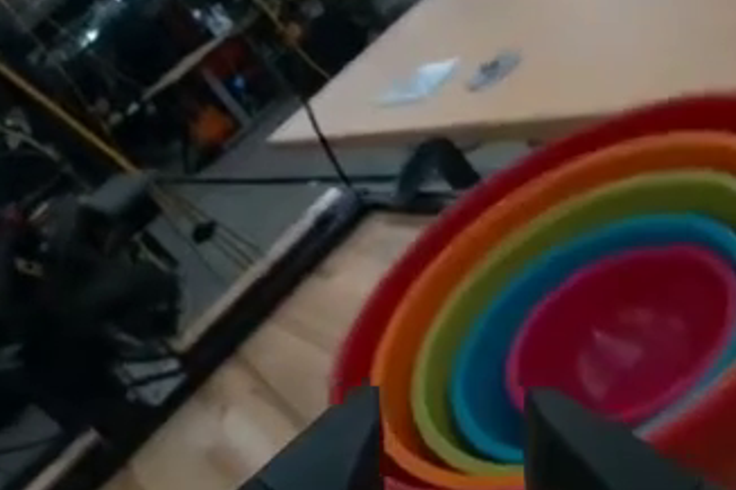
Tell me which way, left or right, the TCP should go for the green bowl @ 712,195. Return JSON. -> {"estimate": "right"}
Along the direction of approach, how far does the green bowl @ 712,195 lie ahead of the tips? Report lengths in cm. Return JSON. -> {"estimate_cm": 24.6}
